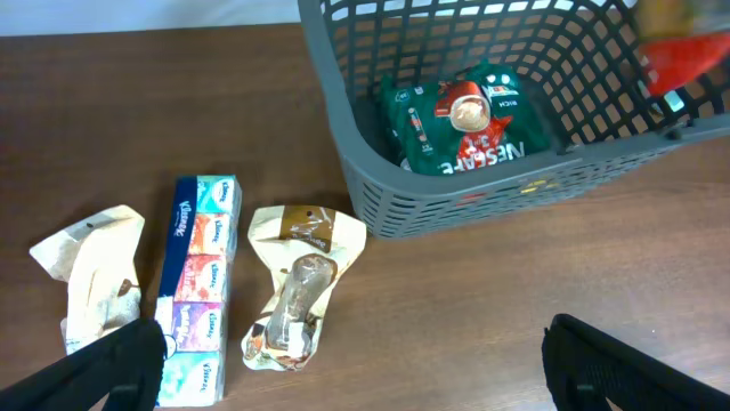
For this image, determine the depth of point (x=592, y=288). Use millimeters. 527
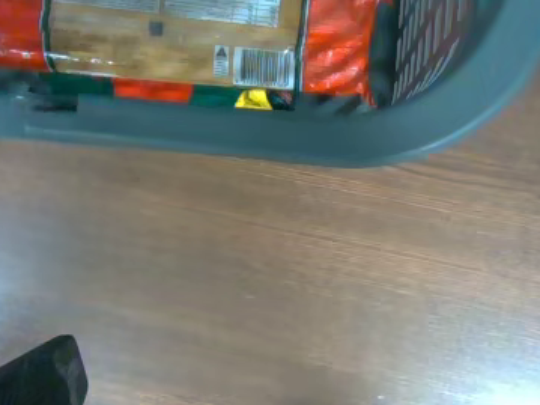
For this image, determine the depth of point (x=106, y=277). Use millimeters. 465
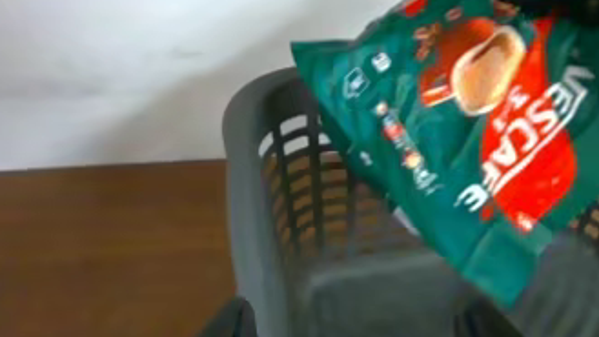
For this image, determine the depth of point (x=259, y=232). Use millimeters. 378
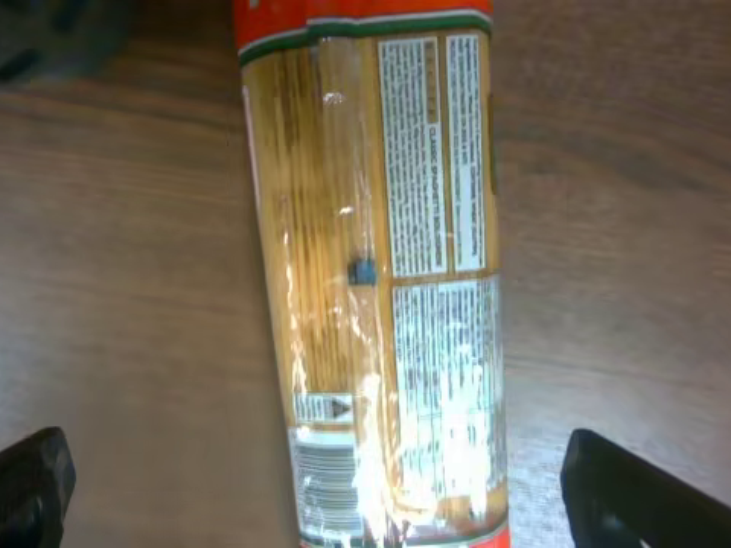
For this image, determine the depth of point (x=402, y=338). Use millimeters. 168
